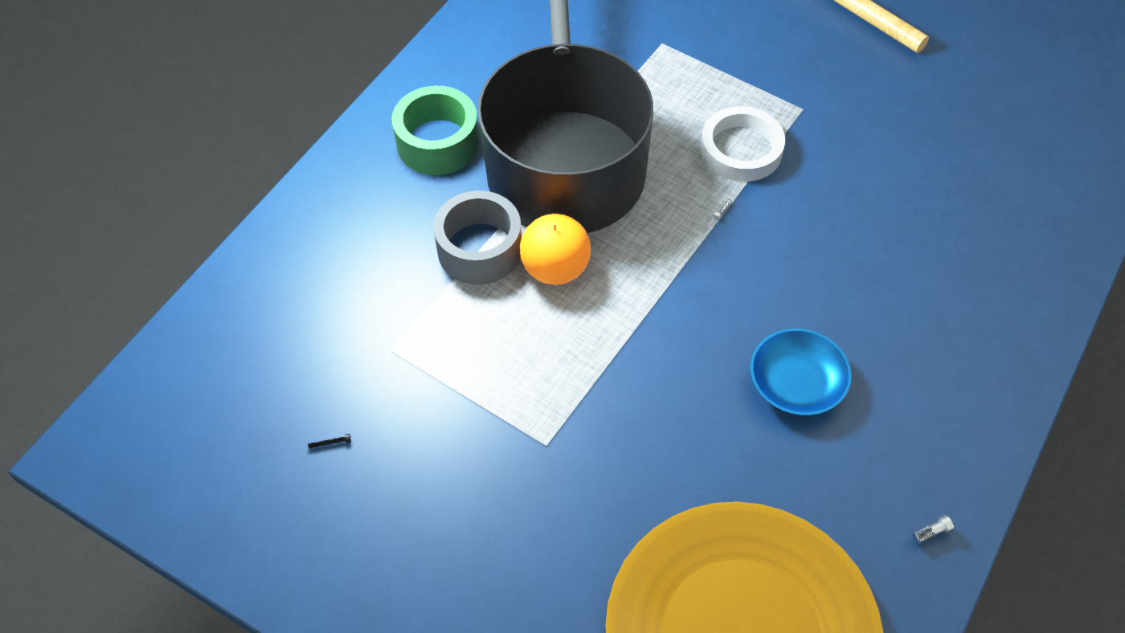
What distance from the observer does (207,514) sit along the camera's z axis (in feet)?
4.01

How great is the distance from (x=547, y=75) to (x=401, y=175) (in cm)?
21.5

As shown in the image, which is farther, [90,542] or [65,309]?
[65,309]

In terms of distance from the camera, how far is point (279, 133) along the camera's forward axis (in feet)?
7.59

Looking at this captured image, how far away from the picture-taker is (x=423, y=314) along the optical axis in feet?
4.44

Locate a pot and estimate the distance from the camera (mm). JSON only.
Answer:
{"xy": [566, 130], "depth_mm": 1495}

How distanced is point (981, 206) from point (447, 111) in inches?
25.89

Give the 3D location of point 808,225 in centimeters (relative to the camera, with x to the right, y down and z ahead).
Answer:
(29.1, -10.8, 141.9)

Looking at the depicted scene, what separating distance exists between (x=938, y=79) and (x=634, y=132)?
411 millimetres

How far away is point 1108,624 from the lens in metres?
1.78

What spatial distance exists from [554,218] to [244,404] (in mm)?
392

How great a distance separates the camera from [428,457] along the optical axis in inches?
49.49

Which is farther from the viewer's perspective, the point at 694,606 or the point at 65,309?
the point at 65,309

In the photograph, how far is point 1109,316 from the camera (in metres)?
2.07

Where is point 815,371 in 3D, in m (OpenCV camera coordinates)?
(0.274, 0.060, 1.306)

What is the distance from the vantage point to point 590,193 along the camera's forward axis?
134.8cm

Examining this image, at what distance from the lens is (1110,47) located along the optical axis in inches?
61.96

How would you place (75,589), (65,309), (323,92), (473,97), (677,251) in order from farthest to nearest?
(323,92)
(65,309)
(75,589)
(473,97)
(677,251)

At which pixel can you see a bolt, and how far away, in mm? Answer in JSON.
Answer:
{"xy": [330, 441], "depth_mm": 1261}
